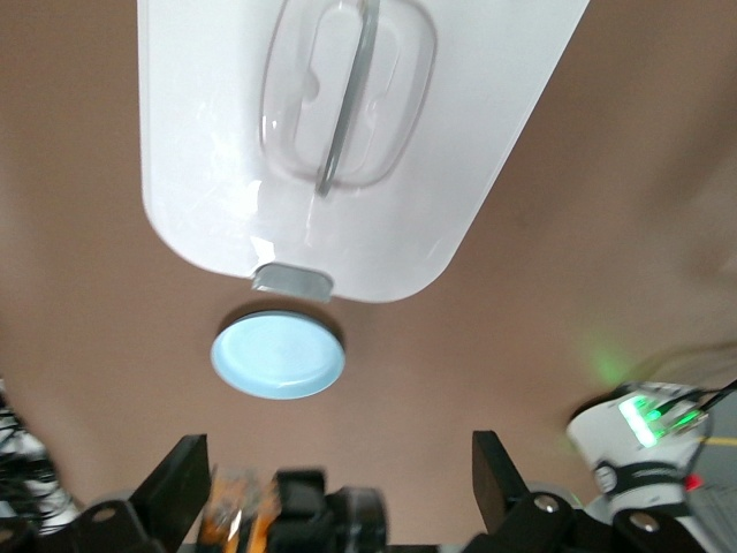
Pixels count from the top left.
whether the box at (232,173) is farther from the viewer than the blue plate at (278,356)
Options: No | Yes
No
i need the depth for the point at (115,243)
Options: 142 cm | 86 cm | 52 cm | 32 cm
52 cm
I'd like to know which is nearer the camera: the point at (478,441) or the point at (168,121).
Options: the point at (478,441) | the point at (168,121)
the point at (478,441)
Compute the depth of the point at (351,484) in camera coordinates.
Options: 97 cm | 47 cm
97 cm
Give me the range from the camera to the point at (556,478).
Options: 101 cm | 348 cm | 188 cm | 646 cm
101 cm
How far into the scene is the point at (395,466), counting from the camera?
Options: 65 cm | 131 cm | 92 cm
92 cm
